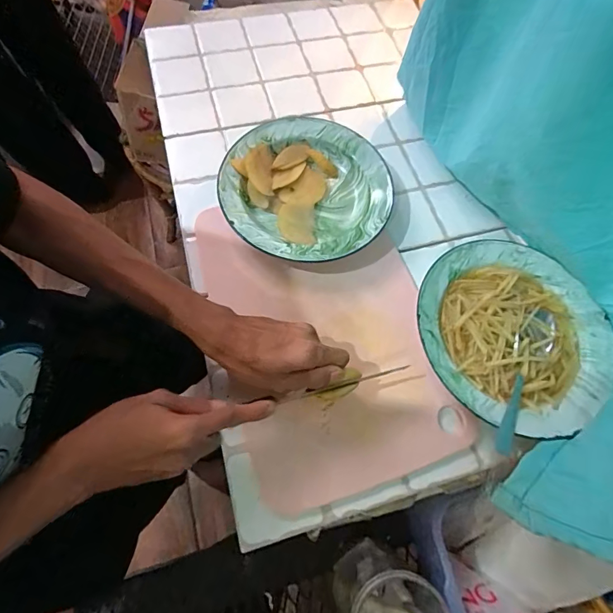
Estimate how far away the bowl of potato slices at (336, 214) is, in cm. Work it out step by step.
Opposite edges: (216, 190), (393, 190)
Real size ≈ 23.1 cm
Size in the image = 393 - 216 = 177 px
Focal length ≈ 400 px
Depth = focal length · real size / size in the image = 400 · 23.1 / 177 = 52.2 cm
